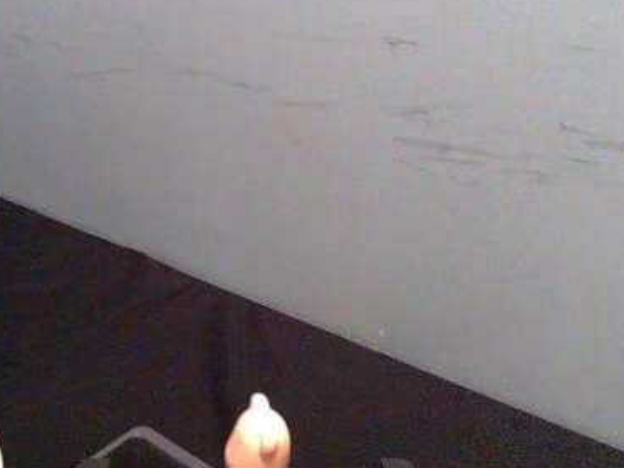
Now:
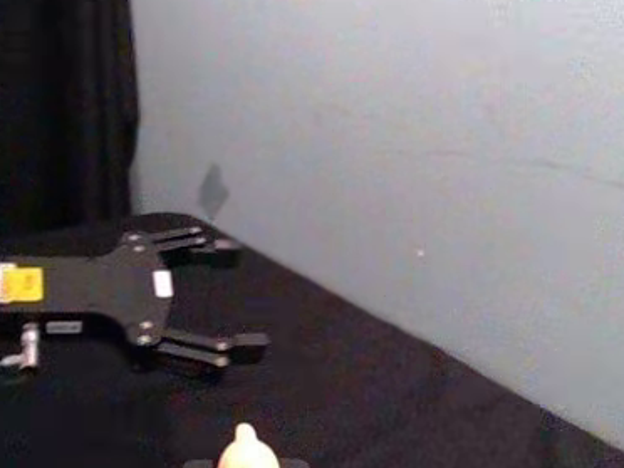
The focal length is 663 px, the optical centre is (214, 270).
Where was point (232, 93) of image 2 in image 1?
out of view
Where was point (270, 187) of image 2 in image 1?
out of view
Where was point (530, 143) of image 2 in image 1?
[174, 55]
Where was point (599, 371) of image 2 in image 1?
[254, 247]
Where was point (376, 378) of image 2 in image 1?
[78, 285]
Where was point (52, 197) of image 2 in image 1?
out of view
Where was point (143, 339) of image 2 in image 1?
out of view
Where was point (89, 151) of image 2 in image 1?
out of view
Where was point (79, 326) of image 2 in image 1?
out of view
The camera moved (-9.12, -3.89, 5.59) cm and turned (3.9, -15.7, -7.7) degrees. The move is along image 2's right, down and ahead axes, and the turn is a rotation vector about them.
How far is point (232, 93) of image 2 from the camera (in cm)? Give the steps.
Match in image 1: out of view, so can't triangulate
Estimated depth ≈ 75.6 cm
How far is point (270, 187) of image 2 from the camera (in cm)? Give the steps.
Match in image 1: out of view, so can't triangulate
Estimated depth ≈ 73.4 cm
